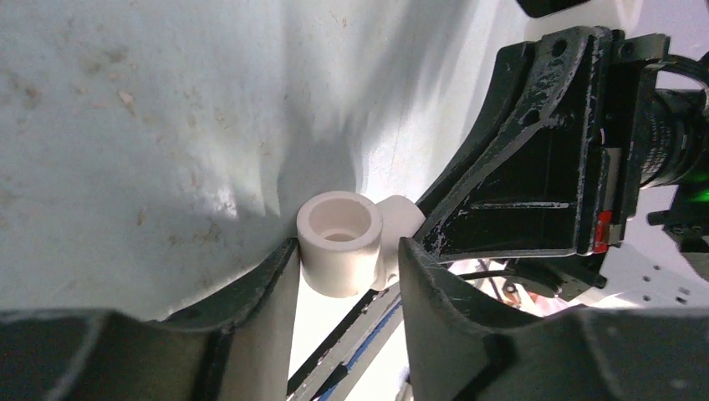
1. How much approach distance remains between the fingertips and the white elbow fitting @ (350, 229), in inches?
0.3 inches
